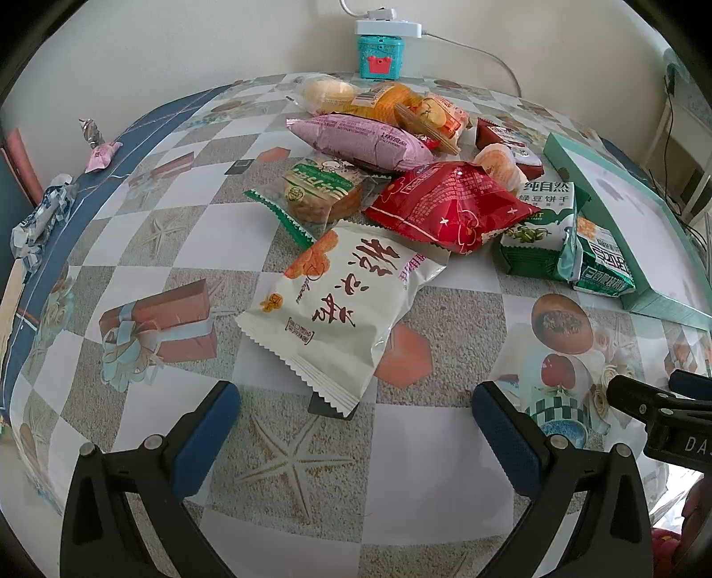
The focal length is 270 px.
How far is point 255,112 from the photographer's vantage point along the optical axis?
0.924ft

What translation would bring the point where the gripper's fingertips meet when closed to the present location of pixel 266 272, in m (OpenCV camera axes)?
(-0.049, -0.053, 0.015)

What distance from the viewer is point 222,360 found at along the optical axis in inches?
4.70

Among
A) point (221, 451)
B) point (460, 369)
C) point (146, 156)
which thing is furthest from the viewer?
point (146, 156)

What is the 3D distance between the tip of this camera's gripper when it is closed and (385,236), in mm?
70

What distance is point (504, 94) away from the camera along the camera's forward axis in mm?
369

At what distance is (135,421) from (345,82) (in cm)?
35.5

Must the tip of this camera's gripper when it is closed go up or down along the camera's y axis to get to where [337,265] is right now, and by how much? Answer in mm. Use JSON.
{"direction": "up", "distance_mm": 53}

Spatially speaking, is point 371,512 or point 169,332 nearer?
point 371,512

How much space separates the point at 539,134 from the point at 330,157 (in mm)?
345

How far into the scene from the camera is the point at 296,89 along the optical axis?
0.224 metres

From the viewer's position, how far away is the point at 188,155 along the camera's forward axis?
0.753 feet

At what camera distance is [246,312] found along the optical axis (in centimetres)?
12.0

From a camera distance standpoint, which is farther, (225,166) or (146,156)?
(146,156)

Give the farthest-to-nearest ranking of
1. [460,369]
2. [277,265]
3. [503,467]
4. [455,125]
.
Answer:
[455,125], [277,265], [460,369], [503,467]

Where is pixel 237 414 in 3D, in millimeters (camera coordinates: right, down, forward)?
(-50, 47, 103)

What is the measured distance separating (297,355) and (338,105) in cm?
24.0

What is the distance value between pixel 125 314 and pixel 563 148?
420mm

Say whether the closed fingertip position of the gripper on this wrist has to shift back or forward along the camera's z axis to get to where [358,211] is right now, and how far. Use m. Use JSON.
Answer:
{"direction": "forward", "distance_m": 0.037}

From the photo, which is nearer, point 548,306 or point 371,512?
point 371,512

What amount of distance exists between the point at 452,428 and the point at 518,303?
81 mm

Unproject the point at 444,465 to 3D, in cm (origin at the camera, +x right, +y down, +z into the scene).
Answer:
(3.8, 6.7, 9.6)

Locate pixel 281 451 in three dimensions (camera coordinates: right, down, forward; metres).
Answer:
(-0.031, 0.061, 0.099)

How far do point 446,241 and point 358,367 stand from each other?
0.223 feet

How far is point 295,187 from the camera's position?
14.8 cm

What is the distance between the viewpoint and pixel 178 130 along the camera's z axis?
281 millimetres

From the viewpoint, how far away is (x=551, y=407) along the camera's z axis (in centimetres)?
10.5
